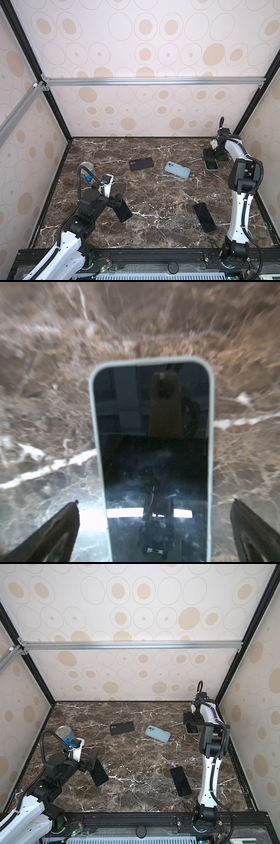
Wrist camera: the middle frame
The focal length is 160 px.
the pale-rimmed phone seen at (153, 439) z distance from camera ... 4.3 in
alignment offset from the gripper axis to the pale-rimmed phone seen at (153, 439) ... right by 0.0 in, up by 1.1 in
